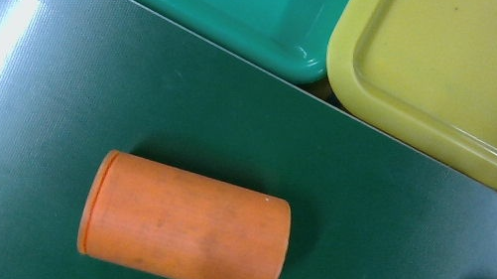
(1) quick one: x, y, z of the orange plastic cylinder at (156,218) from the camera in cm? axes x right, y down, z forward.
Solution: (-3.0, 2.9, 18.1)
